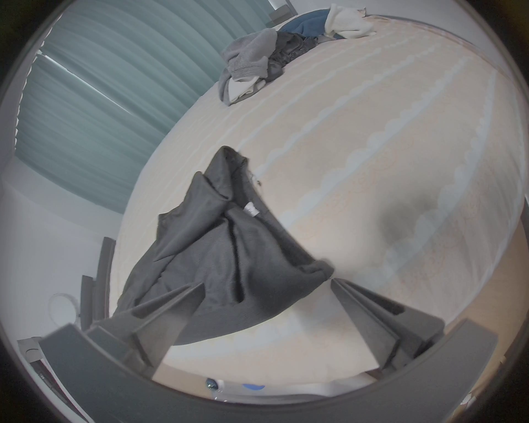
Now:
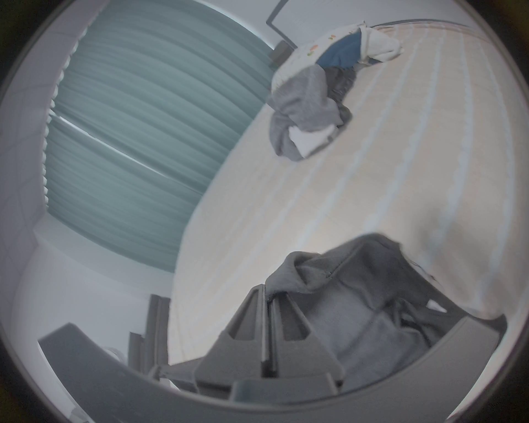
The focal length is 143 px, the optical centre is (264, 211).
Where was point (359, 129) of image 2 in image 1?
[278, 83]
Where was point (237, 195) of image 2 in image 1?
[185, 134]
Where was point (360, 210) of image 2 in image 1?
[239, 137]
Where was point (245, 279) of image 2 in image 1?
[164, 197]
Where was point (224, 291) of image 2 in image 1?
[151, 211]
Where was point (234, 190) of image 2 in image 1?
[185, 130]
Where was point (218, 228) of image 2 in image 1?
[164, 163]
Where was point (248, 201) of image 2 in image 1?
[188, 138]
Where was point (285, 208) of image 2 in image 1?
[204, 140]
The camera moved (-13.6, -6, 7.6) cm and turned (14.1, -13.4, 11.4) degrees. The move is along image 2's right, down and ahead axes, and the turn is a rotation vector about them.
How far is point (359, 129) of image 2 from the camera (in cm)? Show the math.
Same point in image 1: (278, 83)
Lens distortion: too large to triangulate
Depth ≈ 21.6 cm
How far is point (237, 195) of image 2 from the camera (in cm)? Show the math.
Same point in image 1: (185, 134)
Lens distortion: too large to triangulate
Depth ≈ 55.3 cm
